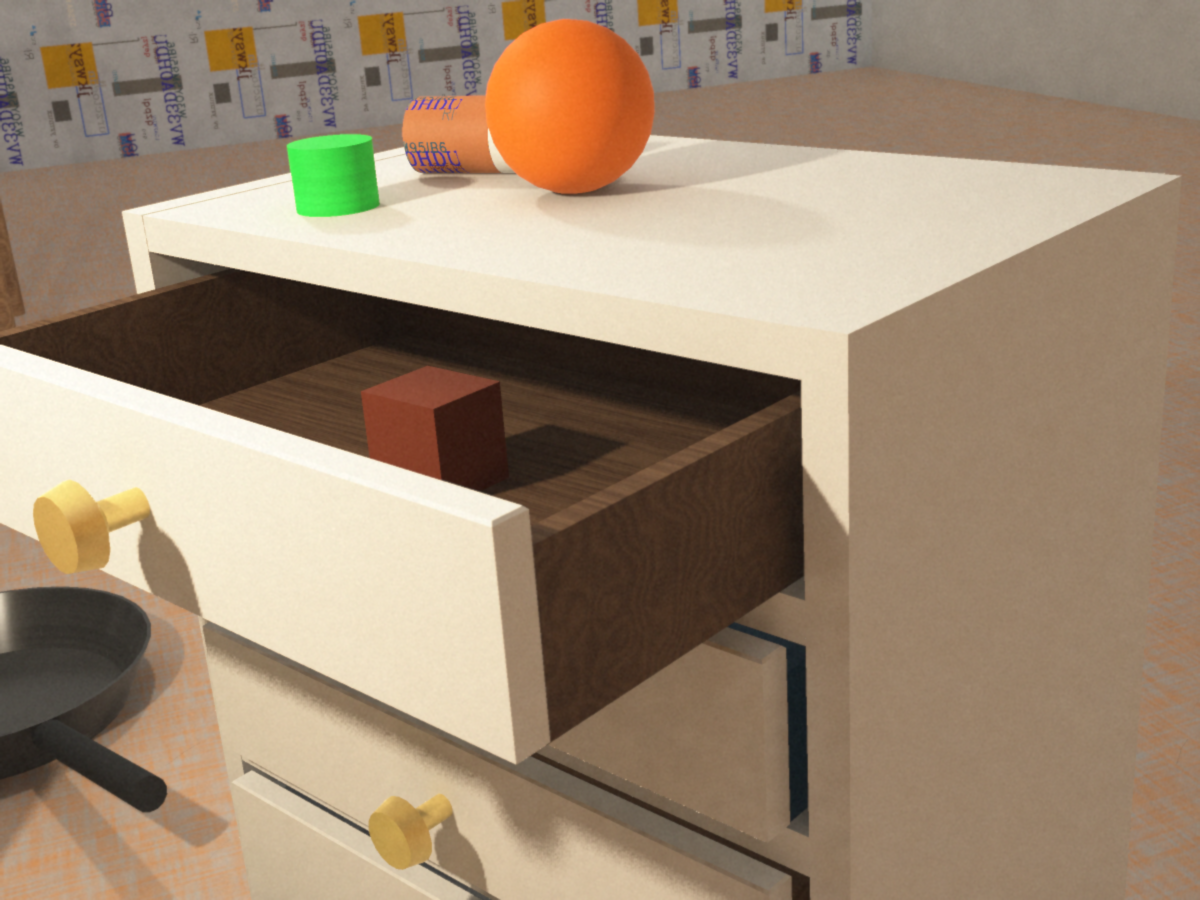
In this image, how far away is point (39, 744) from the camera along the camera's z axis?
966 mm

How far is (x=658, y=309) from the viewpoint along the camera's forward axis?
425 millimetres

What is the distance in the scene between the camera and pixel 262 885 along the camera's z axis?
27.42 inches

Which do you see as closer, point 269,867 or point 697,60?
point 269,867

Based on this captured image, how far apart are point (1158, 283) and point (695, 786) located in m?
0.256

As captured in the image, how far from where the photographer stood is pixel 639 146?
565 millimetres

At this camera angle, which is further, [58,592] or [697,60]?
[697,60]

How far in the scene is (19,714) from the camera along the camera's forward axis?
106.9 cm

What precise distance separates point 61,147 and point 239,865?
9.677ft

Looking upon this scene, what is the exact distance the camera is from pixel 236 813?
71.7 centimetres

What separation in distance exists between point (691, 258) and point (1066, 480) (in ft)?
0.517

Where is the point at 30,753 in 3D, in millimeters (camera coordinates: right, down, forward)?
(-388, 207, 992)

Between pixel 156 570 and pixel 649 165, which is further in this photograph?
pixel 649 165

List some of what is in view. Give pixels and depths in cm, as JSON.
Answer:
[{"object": "ball", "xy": [570, 106], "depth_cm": 54.1}]

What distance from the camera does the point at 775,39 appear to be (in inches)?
158.71

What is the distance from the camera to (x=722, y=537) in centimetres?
40.1

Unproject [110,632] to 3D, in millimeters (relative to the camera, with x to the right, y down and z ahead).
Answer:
(-385, 144, 1144)

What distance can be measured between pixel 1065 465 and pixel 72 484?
1.072ft
